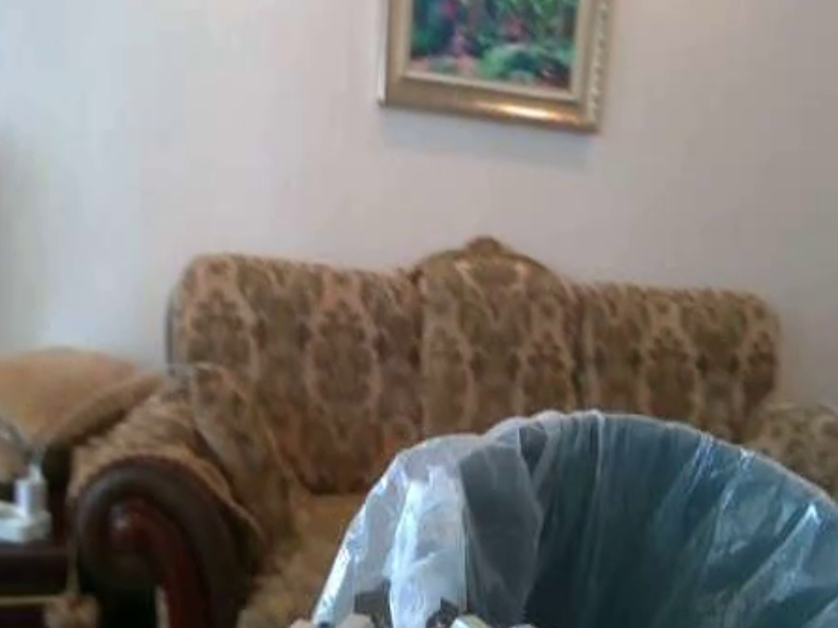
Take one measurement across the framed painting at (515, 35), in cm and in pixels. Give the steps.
Real span ~ 78.1 cm
Edge pixels: (386, 28), (607, 40)
Span in pixels = sqrt((607 - 386)**2 + (40 - 28)**2) = 221 px
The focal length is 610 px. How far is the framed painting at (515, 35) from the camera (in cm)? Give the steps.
Distance from the camera = focal length * real span / span in pixels = 610 * 78.1 / 221 = 215.6 cm
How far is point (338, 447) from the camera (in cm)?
175.5
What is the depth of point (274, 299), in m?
1.74
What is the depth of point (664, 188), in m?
2.24
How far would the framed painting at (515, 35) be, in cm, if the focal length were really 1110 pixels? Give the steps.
Distance from the camera = focal length * real span / span in pixels = 1110 * 78.1 / 221 = 392.3 cm
